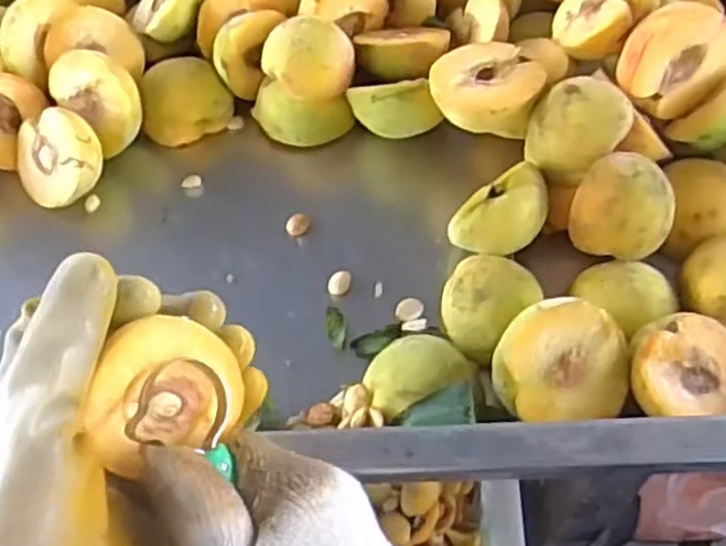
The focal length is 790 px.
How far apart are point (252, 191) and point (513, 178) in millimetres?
178

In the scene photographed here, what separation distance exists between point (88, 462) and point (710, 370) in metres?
0.282

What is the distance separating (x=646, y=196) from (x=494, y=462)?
0.163 m

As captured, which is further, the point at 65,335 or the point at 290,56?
the point at 290,56

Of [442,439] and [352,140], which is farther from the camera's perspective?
[352,140]

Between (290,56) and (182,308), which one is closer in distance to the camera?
(182,308)

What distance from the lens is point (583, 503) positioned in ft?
1.791

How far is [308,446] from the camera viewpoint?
350 millimetres

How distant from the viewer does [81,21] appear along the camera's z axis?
52.0cm

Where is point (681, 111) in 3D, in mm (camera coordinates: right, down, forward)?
(192, -97, 469)

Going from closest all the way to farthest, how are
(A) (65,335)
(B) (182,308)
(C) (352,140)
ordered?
(A) (65,335) → (B) (182,308) → (C) (352,140)

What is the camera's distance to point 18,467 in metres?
0.245

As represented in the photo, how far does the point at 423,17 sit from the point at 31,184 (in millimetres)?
282

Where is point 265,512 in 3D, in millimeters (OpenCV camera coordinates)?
(-35, 85, 279)

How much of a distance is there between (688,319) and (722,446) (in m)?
0.072

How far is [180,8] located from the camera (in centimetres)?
52.1

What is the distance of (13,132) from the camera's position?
50.4cm

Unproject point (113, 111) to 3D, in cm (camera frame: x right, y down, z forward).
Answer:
(-15.8, -10.2, 49.6)

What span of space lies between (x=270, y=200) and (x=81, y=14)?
0.584 ft

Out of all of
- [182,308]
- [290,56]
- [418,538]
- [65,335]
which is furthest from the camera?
[418,538]

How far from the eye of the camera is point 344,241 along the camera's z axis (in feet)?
1.575

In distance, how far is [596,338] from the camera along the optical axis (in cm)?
37.5

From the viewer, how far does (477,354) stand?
16.18 inches
